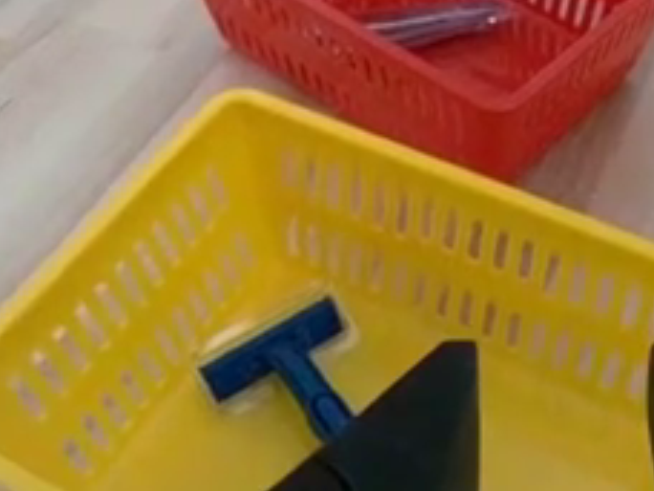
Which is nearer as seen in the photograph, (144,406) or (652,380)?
(652,380)

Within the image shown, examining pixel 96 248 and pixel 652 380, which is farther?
pixel 96 248

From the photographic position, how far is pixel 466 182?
22.7cm

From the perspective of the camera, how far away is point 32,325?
217mm

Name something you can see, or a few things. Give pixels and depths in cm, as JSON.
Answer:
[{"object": "blue razor", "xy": [311, 380], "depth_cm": 24.1}, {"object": "silver tube", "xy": [428, 21], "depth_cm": 33.9}, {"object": "yellow basket", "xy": [133, 325], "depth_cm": 24.2}]

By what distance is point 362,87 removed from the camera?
11.54 inches

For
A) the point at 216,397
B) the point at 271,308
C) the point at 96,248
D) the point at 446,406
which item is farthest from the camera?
the point at 271,308

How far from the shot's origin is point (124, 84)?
345 millimetres

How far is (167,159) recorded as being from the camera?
23.7 cm

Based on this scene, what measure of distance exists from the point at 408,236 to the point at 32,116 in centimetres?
15.6

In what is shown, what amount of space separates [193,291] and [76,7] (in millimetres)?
169

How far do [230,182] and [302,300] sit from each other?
0.135 feet

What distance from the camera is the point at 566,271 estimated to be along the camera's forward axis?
22.3 cm

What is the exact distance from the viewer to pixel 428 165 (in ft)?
0.759

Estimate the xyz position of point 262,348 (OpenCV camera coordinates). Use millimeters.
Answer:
(-16, 27, 249)

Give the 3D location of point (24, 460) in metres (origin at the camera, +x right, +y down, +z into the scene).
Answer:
(-0.067, 0.048, 0.224)

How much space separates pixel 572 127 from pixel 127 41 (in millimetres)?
168

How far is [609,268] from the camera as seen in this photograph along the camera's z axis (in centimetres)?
21.5
